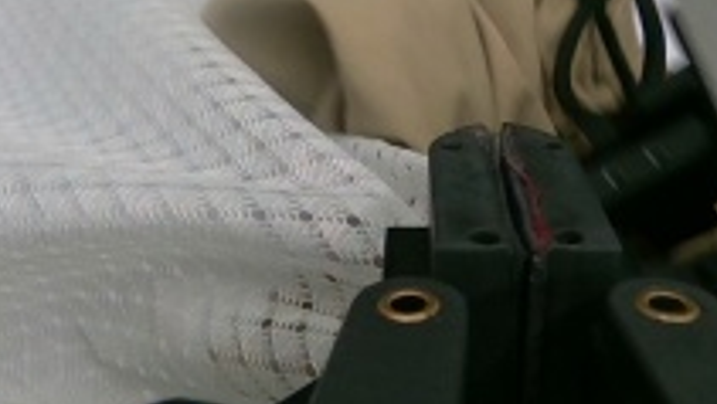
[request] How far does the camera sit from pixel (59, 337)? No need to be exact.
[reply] The depth is 183 mm.
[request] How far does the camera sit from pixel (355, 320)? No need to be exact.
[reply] The depth is 71 mm.
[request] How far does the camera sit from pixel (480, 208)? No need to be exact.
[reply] The depth is 89 mm.
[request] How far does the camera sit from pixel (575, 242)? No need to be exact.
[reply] The depth is 82 mm.
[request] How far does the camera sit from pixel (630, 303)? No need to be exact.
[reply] The depth is 72 mm.
